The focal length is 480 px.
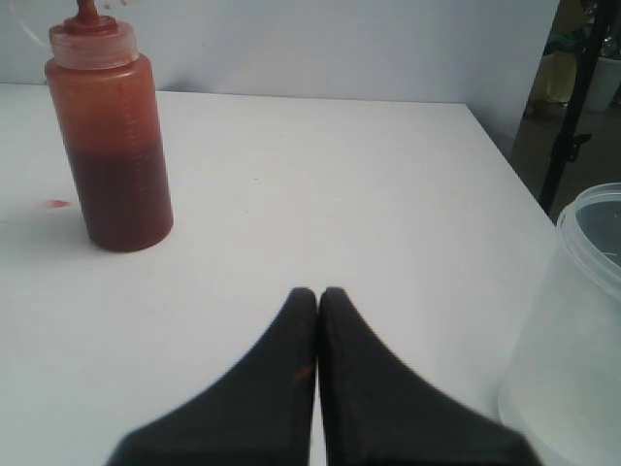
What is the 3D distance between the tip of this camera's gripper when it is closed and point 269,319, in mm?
243

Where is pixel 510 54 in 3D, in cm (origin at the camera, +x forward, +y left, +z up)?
(67.7, -28.3, 22.4)

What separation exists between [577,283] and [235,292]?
241 millimetres

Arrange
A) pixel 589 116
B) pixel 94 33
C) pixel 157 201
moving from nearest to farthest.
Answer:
pixel 94 33, pixel 157 201, pixel 589 116

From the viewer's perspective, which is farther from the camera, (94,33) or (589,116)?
(589,116)

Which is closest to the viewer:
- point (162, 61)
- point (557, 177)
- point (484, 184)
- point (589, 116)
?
point (484, 184)

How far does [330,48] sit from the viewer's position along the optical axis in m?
0.672

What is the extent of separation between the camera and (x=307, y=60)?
68.3 cm

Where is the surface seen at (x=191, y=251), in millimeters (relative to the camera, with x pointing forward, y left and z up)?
(414, 102, -32)

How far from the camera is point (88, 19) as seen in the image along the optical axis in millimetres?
325

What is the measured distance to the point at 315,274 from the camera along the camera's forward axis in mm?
400

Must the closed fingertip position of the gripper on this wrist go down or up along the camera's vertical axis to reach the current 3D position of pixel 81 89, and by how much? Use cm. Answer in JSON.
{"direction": "up", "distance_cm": 11.6}

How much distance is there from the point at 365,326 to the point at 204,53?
2.138 feet

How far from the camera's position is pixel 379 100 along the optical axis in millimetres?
722

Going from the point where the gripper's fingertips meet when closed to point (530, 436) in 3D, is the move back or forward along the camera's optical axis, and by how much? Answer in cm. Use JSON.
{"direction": "forward", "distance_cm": 14.8}

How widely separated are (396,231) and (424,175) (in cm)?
12.0

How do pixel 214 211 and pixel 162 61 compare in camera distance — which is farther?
pixel 162 61

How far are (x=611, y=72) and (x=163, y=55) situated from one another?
2615 mm

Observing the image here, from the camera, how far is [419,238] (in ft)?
1.478

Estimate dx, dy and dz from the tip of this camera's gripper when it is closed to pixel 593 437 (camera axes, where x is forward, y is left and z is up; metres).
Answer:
(0.109, -0.133, -0.072)

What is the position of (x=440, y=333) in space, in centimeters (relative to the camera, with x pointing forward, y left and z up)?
(35.7, -9.7, -8.8)

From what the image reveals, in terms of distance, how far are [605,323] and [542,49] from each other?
57.4cm

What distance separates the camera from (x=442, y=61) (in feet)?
2.242

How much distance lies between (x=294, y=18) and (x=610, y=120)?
2540mm

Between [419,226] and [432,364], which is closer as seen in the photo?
[432,364]

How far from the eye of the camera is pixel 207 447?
0.052 m

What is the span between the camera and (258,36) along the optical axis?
662mm
